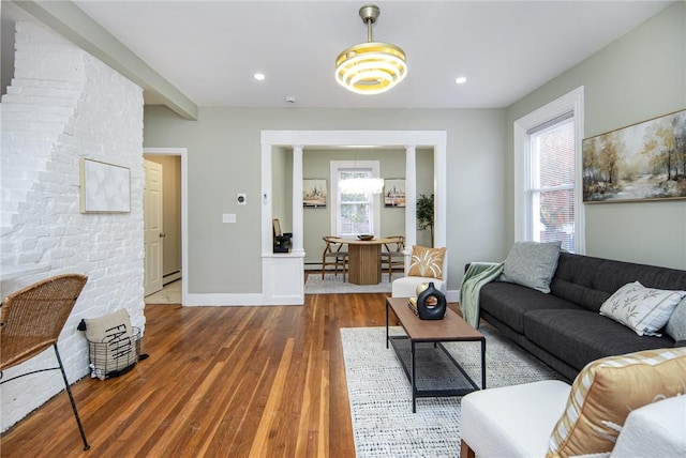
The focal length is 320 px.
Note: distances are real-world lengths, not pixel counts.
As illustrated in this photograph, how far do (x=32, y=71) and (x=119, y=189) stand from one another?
0.97 metres

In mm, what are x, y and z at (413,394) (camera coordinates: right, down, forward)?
(426, 1004, 1944)

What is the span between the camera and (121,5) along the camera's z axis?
223 centimetres

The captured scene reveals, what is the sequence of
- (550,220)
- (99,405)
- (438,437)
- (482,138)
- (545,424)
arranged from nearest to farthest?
(545,424), (438,437), (99,405), (550,220), (482,138)

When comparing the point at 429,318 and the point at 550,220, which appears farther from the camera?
the point at 550,220

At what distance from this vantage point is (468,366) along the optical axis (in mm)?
2529

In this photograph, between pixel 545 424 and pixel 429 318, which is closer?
pixel 545 424

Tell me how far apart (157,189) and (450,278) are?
15.1 feet

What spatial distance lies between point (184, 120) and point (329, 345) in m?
3.45

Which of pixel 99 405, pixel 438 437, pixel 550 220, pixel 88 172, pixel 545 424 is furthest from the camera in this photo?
pixel 550 220

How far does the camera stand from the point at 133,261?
3018 mm

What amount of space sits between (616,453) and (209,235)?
4353 mm

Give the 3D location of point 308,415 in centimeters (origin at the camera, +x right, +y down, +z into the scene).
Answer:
(-21, 113, 194)

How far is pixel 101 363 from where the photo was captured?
7.88ft

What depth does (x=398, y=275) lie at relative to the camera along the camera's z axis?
248 inches

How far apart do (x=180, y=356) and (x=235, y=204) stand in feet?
6.96

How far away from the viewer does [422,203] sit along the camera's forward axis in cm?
657

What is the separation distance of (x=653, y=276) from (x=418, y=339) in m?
1.65

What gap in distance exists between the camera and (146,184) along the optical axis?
15.1ft

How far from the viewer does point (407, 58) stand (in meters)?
2.99

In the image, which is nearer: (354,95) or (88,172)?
(88,172)

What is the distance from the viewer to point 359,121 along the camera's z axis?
173 inches

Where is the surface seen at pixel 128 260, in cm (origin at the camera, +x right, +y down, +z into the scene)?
(-197, 29, 294)
